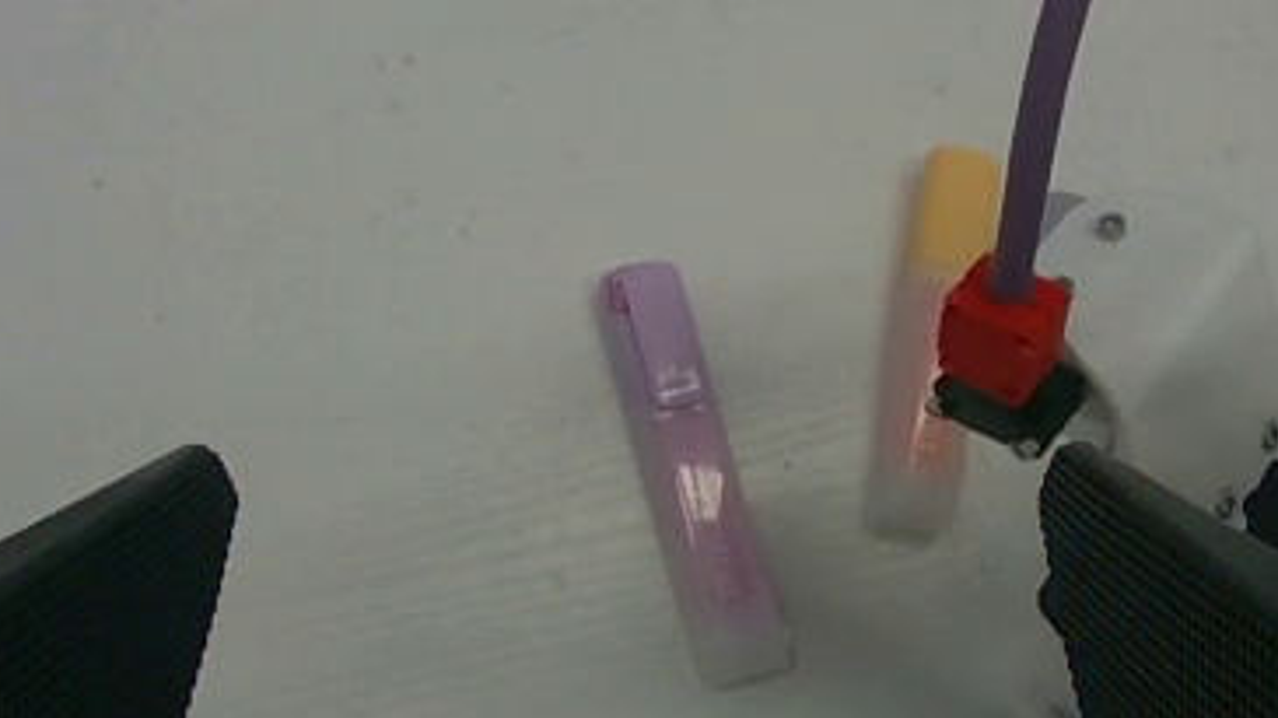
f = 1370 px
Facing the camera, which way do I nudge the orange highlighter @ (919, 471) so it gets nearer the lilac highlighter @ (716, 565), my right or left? Right
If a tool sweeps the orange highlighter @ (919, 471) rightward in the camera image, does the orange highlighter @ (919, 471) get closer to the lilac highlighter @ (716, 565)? No
